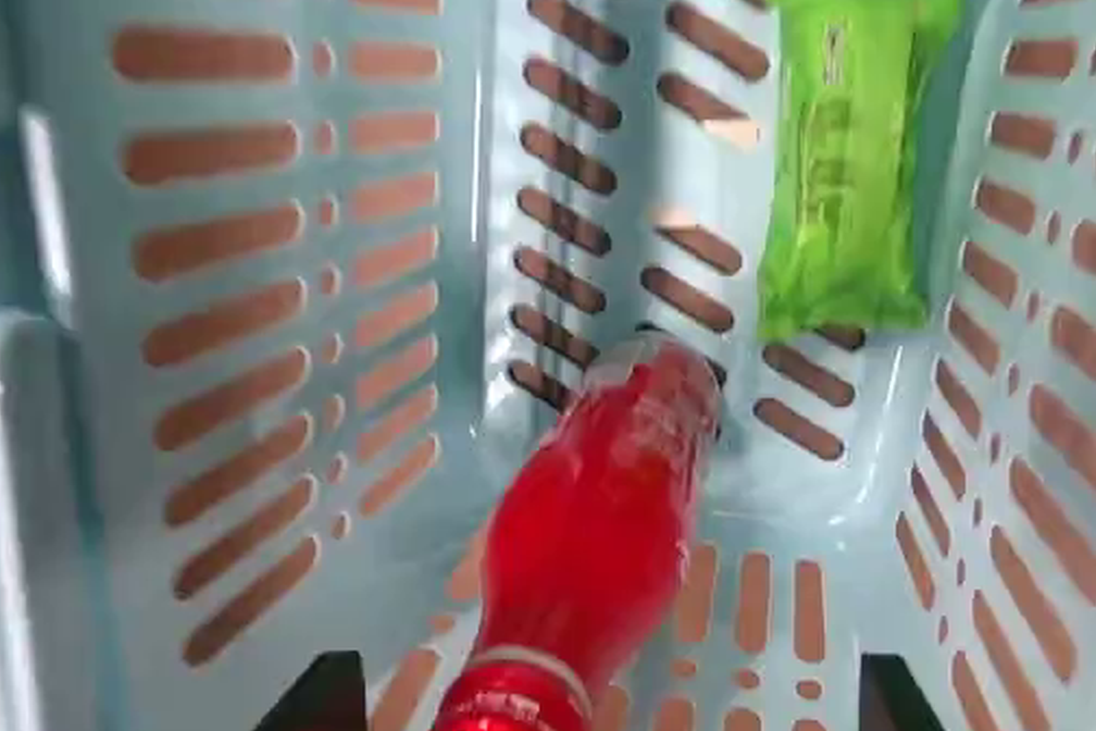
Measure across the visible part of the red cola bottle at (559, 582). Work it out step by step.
Actual size ≈ 4.1 cm
Edge pixels: (485, 545), (654, 630)
Apparent size = √((654 − 485)² + (630 − 545)²) = 189 px
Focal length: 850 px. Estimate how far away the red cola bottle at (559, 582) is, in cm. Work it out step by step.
Depth = focal length × actual size / apparent size = 850 × 4.1 / 189 = 18.4 cm
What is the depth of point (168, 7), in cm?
16.0
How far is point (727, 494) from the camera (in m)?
0.326
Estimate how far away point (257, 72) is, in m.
0.187
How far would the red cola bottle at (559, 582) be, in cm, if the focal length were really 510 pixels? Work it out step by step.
Depth = focal length × actual size / apparent size = 510 × 4.1 / 189 = 11.1 cm
